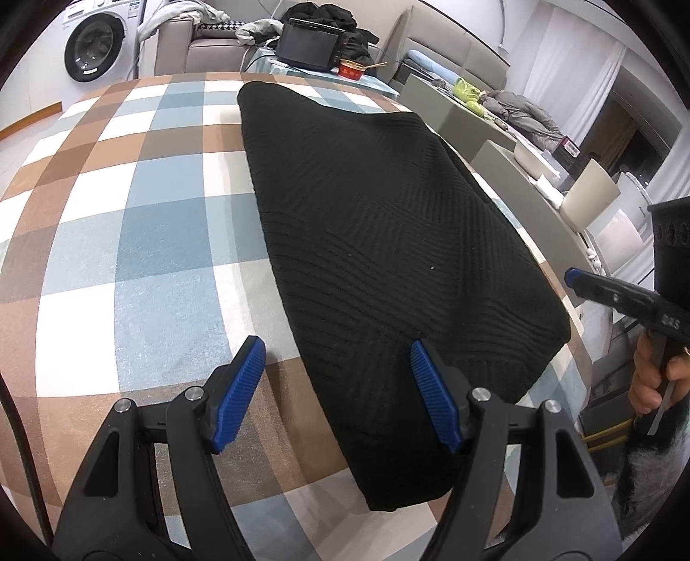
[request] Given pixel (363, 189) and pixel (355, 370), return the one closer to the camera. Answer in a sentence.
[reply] For pixel (363, 189) versus pixel (355, 370), closer to the camera is pixel (355, 370).
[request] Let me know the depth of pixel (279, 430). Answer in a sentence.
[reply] The depth at pixel (279, 430) is 115 millimetres.
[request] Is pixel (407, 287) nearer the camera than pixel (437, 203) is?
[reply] Yes.
